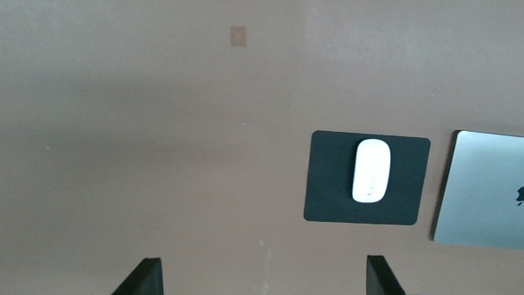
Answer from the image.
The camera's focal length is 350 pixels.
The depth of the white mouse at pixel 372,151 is 57.9 centimeters.
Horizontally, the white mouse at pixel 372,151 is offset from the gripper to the right.
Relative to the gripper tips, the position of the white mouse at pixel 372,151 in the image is higher.
